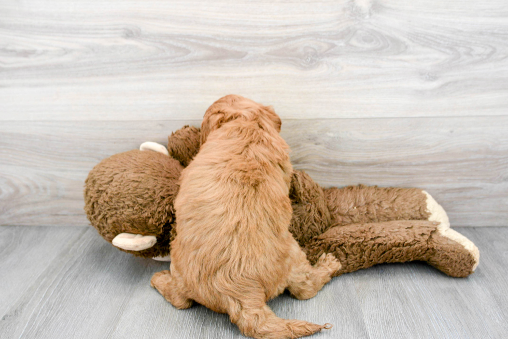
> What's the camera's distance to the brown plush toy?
Maybe 0.661 meters.
